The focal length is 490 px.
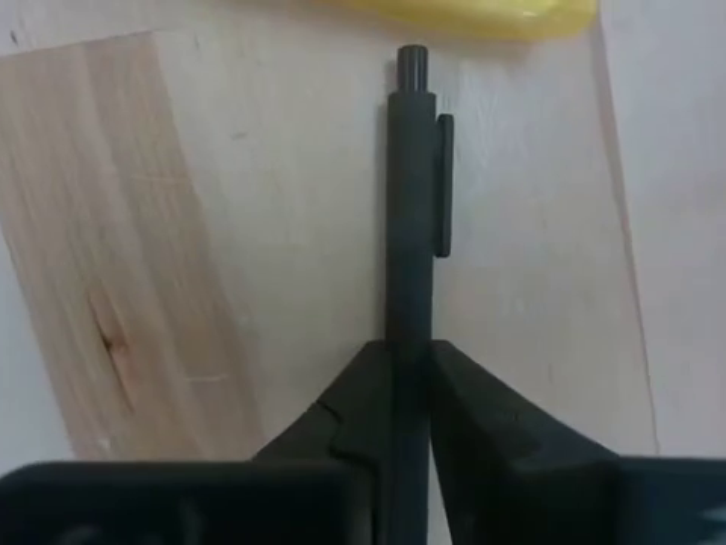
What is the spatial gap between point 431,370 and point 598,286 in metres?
0.043

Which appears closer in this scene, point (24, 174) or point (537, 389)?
point (24, 174)

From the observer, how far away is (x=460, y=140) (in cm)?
9.7

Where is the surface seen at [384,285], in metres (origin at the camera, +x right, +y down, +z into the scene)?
(0.004, 0.003, 0.098)

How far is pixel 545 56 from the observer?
0.322 ft

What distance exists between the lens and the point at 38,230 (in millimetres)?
86

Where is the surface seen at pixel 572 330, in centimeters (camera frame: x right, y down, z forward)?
(4.5, 1.3, 10.6)

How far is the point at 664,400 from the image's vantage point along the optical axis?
11.2 centimetres

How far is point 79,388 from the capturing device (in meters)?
0.090

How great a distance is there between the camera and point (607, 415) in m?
0.110

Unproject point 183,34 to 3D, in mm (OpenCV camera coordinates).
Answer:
(-32, -42, 86)

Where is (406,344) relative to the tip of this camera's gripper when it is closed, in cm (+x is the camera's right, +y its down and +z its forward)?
(-0.1, -0.5, -1.3)

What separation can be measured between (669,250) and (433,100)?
0.206 feet

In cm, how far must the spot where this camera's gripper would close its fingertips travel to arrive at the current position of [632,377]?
5.1

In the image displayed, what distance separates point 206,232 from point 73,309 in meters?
0.028

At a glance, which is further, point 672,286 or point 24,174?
point 672,286

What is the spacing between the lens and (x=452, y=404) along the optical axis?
0.252ft

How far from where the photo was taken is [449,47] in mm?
95

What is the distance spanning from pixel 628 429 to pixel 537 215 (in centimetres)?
5.4

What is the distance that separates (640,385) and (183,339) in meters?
0.099

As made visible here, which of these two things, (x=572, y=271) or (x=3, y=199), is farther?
(x=572, y=271)

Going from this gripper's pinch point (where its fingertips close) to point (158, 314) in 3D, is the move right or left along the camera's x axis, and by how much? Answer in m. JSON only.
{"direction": "left", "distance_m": 0.047}

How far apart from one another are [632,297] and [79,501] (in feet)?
0.356

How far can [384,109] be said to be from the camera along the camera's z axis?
0.094 m

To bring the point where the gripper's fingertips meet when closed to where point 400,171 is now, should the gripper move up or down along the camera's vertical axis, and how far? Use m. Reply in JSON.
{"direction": "up", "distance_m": 0.038}
